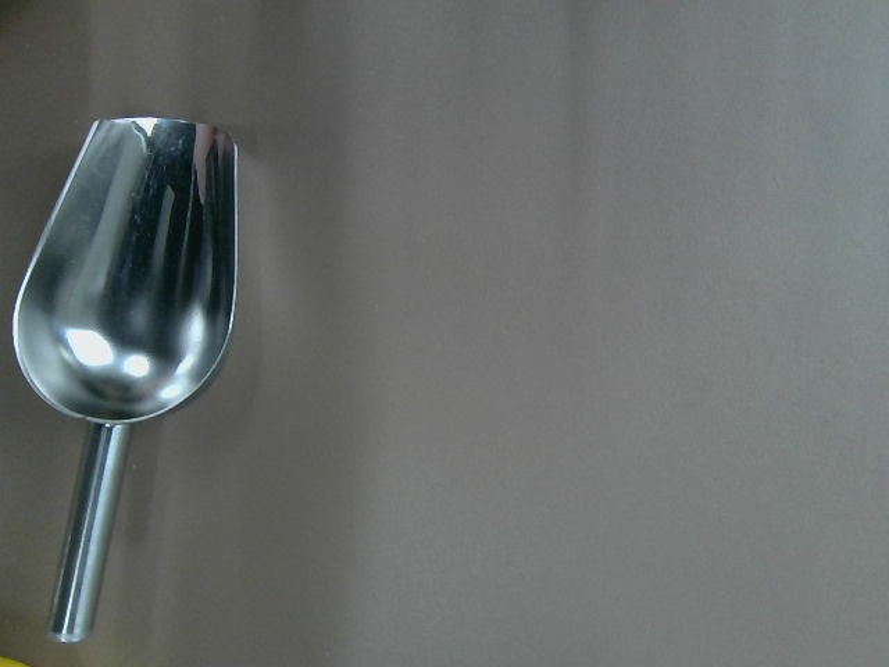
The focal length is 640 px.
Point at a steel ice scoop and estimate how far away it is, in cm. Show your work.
Pixel: (132, 278)
Edge pixels: (13, 334), (182, 403)
Size in the image = √((182 − 13)² + (403 − 334)²) = 183 px
Actual size ≈ 7.8 cm
Distance = focal length × actual size ÷ size in the image = 640 × 7.8 ÷ 183 = 27.3 cm
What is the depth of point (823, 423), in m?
0.311
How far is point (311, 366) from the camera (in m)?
0.319
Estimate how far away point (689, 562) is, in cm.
31.6
